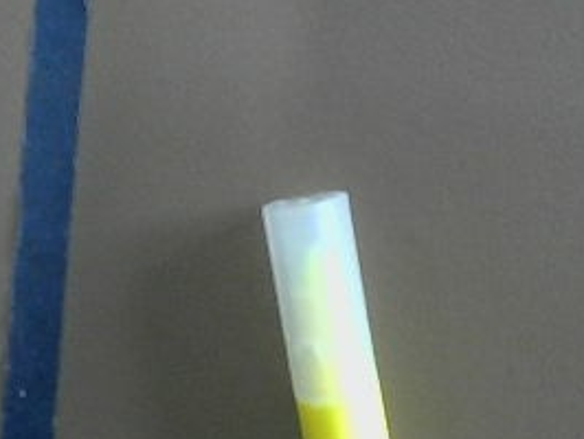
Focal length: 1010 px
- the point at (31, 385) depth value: 20 cm.
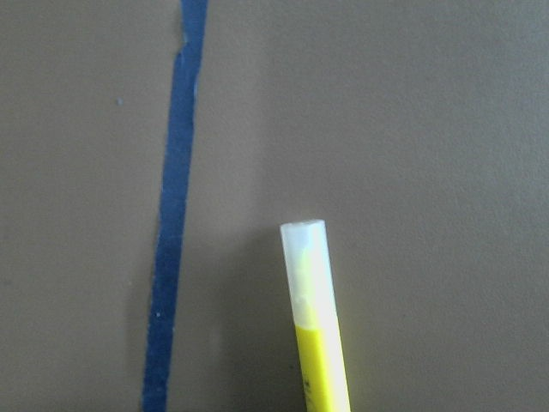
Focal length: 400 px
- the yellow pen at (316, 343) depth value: 13 cm.
